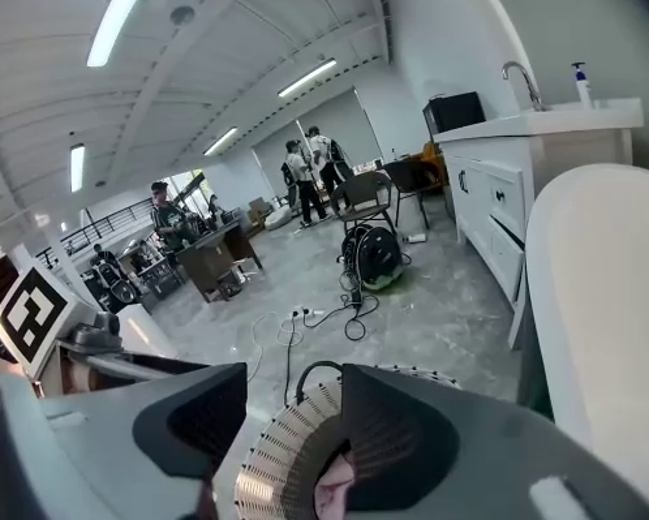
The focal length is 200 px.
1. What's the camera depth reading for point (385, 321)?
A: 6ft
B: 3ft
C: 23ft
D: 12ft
B
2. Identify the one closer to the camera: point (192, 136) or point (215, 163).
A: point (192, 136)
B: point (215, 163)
A
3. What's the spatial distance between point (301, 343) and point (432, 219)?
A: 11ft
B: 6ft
B
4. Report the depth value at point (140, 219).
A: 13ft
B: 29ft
A
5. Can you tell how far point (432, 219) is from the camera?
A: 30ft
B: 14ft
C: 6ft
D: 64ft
C
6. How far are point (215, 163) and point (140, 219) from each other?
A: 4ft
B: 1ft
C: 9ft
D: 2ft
C
